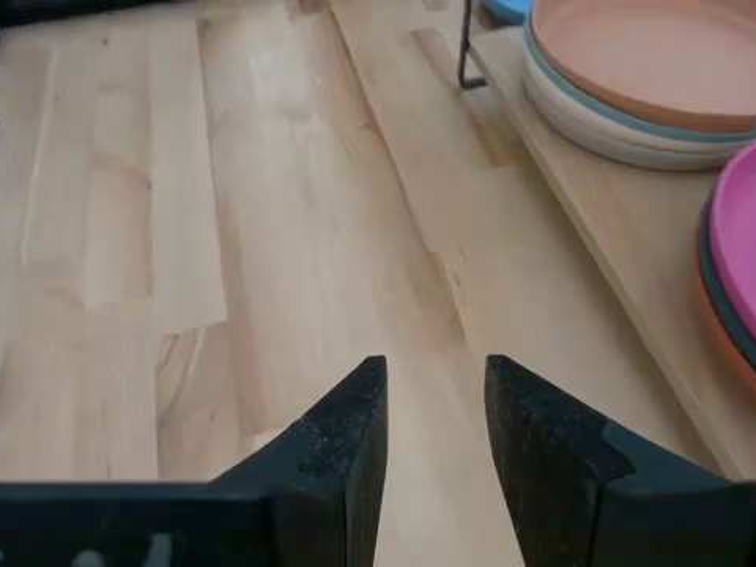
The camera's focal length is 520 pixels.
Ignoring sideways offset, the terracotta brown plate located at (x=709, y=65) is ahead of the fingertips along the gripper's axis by 26 centimetres.
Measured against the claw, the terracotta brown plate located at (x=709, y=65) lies right.
